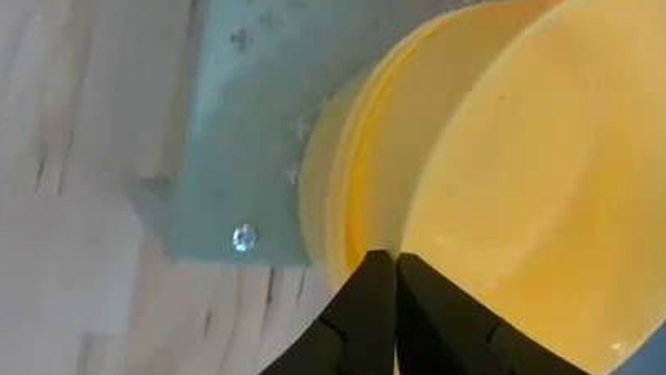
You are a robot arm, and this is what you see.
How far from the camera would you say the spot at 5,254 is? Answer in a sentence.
The estimated depth of the spot at 5,254 from the camera is 0.264 m.
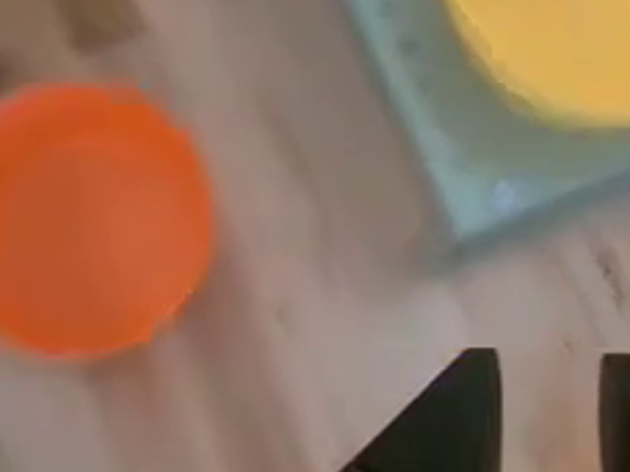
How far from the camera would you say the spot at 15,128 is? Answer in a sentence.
The estimated depth of the spot at 15,128 from the camera is 0.427 m.
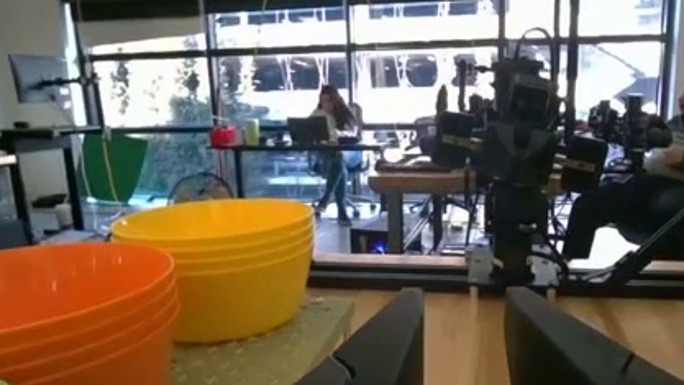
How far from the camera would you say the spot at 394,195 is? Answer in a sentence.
The estimated depth of the spot at 394,195 from the camera is 2.146 m.
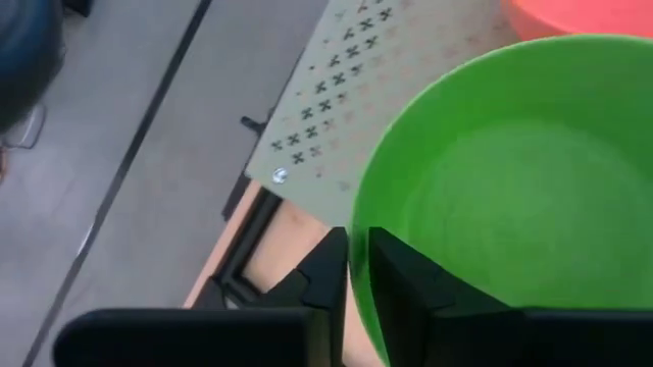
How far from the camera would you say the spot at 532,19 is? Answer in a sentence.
The estimated depth of the spot at 532,19 from the camera is 0.121 m.
